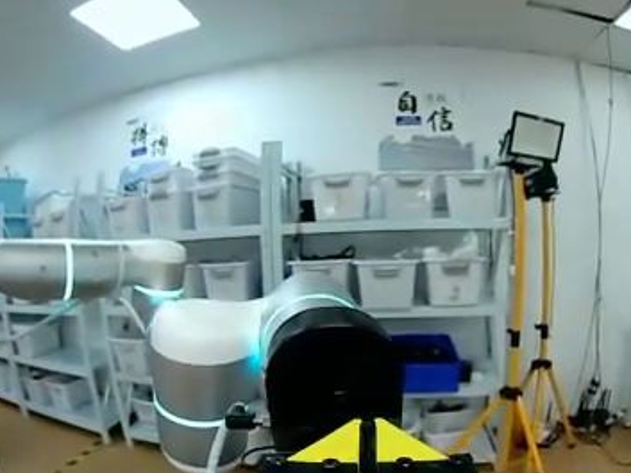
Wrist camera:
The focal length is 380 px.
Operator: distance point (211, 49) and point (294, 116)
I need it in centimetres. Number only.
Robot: 78.5
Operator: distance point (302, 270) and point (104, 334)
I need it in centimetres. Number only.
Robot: 139.4
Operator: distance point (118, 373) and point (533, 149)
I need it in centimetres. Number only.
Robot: 262.9
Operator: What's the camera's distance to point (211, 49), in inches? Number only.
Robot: 91.4
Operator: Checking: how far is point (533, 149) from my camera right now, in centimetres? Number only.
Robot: 143.2
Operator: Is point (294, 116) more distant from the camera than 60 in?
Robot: yes
